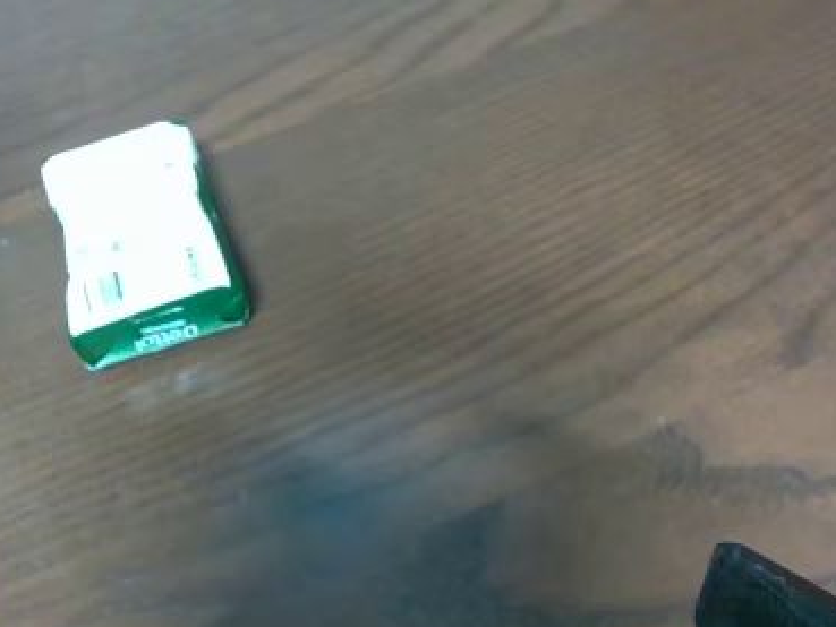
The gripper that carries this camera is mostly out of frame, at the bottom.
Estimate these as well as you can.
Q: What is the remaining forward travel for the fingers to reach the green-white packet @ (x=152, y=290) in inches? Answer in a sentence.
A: For the fingertips to be even with the green-white packet @ (x=152, y=290), the arm must advance 5.7 inches.
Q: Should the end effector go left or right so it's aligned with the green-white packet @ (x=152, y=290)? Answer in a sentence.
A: Relative to the end effector, the green-white packet @ (x=152, y=290) falls on the left.
